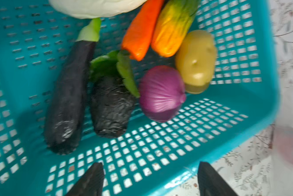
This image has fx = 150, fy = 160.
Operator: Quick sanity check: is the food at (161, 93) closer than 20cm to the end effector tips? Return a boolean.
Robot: true
